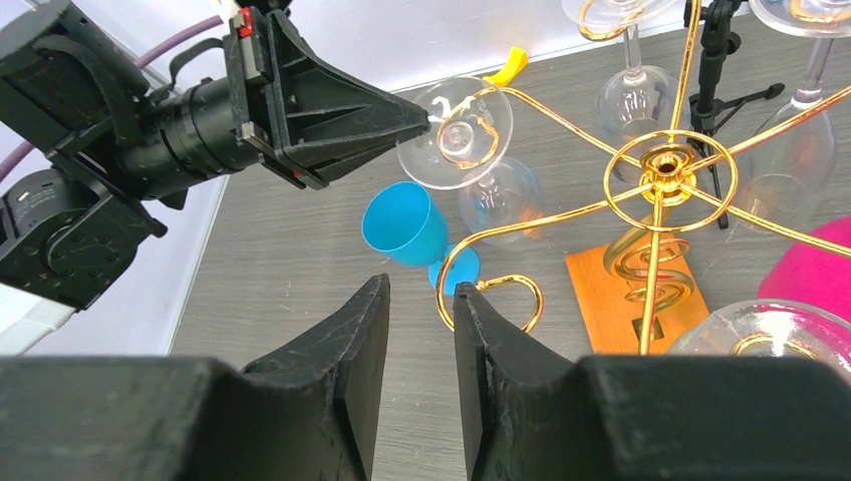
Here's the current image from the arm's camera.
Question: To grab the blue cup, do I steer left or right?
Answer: It's left for the blue cup.

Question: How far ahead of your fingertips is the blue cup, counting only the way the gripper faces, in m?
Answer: 0.262 metres ahead.

